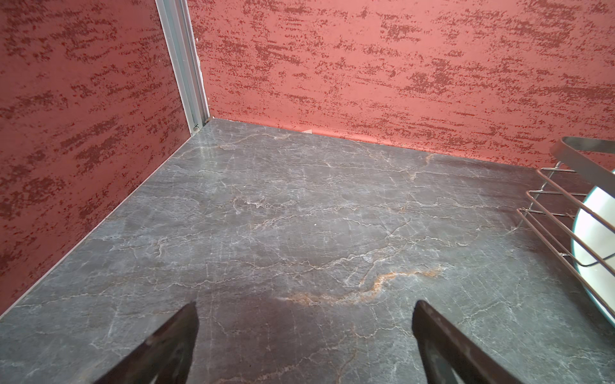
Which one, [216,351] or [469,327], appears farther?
[469,327]

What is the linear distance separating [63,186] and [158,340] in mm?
289

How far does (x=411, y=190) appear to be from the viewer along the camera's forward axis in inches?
12.80

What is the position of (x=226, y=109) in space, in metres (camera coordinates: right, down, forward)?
(-0.166, -0.161, 0.459)

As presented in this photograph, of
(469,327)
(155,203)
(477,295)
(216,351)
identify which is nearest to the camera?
(216,351)

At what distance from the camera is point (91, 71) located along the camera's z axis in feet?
0.840

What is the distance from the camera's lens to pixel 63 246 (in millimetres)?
254

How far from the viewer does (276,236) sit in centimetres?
23.8

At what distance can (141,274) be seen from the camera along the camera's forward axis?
200mm

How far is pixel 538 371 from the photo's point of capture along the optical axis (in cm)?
17.5

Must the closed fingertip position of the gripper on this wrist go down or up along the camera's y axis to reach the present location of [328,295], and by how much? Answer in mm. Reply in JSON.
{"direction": "down", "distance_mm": 38}

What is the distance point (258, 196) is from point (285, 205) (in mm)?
38

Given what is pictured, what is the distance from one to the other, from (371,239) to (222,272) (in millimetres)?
163

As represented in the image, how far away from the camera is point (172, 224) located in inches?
9.52

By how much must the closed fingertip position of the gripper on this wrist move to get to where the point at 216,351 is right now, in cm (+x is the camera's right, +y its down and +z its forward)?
(-6.5, 6.0, 6.5)

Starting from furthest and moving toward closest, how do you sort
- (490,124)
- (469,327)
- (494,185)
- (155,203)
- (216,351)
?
(490,124), (494,185), (155,203), (469,327), (216,351)

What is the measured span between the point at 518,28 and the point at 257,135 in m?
0.422

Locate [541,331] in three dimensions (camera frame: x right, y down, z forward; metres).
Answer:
(0.217, 0.120, 0.197)

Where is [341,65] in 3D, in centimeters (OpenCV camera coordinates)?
(6.3, -20.4, 37.4)

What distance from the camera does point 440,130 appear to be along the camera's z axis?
0.417 metres

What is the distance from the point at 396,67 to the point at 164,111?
0.407 metres

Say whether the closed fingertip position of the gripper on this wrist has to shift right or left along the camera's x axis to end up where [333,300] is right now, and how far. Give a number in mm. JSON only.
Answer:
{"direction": "right", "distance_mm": 26}

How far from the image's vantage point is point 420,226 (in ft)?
0.905

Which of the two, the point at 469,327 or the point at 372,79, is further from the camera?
the point at 372,79

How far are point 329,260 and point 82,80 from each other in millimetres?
340

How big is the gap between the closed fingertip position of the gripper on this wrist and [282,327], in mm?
98
